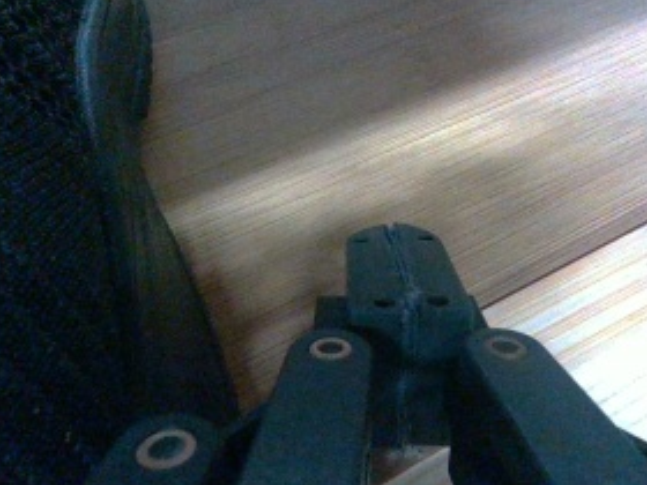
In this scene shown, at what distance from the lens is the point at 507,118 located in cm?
13.9

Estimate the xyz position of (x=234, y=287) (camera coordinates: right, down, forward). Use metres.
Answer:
(-0.021, 0.011, 0.118)

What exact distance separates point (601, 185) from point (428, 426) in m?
0.086

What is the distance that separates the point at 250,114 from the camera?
0.144 m

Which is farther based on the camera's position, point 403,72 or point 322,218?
point 403,72

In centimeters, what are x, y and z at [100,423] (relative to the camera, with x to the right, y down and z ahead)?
(-3.2, 2.6, 7.2)

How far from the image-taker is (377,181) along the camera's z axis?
0.429 ft

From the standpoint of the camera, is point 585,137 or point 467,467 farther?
point 585,137

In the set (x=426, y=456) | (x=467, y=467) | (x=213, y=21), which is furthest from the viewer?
(x=213, y=21)

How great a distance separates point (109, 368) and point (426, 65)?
0.121m

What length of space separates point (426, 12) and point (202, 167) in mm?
89

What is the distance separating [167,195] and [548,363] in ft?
0.328

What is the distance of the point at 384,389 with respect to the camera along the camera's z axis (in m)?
0.078

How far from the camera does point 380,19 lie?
161 millimetres

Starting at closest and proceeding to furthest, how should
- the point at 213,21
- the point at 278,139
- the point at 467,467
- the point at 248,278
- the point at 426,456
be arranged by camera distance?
1. the point at 467,467
2. the point at 426,456
3. the point at 248,278
4. the point at 278,139
5. the point at 213,21

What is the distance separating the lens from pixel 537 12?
0.160 m

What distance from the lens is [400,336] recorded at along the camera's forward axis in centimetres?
7.5

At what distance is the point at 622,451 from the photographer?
50 mm

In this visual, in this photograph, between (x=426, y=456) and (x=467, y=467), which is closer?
(x=467, y=467)

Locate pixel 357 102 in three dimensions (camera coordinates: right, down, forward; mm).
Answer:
(10, -40, 144)

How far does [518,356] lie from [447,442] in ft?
0.069

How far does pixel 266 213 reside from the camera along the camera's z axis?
0.418 ft

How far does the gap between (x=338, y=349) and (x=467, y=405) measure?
0.020 metres
